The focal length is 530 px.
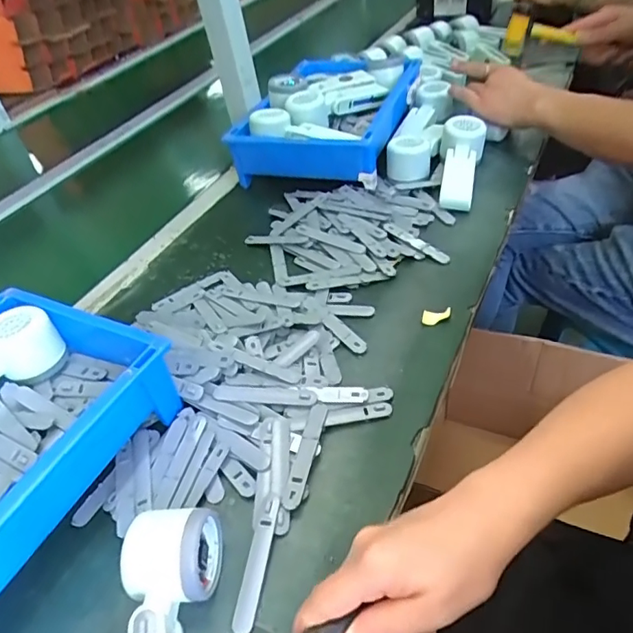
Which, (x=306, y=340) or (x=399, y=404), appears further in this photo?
(x=306, y=340)

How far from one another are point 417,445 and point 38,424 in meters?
0.310

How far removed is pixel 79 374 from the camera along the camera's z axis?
49.4cm

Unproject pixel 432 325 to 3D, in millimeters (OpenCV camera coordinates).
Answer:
(117, 9, 531)

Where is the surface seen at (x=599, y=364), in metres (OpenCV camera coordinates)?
(0.406, 0.069, 0.754)

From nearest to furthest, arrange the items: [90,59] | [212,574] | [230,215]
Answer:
1. [212,574]
2. [230,215]
3. [90,59]

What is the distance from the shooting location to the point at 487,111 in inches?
30.51

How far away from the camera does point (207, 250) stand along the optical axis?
0.679 meters

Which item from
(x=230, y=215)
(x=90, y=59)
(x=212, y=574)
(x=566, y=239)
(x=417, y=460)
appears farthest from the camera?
(x=90, y=59)

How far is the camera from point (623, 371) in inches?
14.69

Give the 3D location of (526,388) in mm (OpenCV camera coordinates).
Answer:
(330, 113, 824)

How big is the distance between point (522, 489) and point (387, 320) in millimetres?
260

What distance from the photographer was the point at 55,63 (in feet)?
4.202

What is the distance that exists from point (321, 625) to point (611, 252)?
0.730 m

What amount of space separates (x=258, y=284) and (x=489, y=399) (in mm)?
483

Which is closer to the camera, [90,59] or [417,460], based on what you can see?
[417,460]

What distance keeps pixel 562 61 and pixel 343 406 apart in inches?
36.14

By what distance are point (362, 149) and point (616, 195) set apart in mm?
530

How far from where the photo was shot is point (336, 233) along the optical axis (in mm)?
640

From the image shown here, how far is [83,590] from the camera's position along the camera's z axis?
390 mm

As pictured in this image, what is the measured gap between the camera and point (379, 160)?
0.730 metres

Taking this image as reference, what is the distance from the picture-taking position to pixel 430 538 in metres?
0.283
